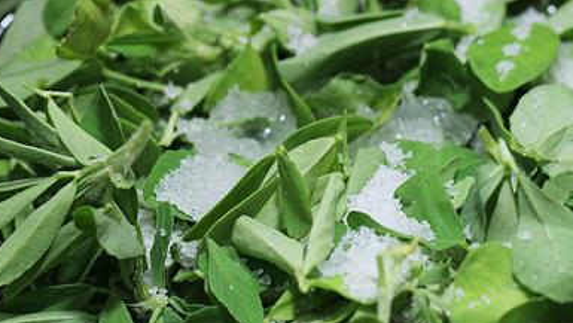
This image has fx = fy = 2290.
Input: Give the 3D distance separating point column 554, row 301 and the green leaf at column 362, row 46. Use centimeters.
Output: about 7.7 cm
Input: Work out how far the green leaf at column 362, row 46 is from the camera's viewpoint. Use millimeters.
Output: about 397 mm
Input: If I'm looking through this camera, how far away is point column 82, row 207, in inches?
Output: about 13.8 in
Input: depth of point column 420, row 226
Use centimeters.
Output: about 35.7 cm
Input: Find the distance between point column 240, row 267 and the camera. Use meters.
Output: about 0.350 m
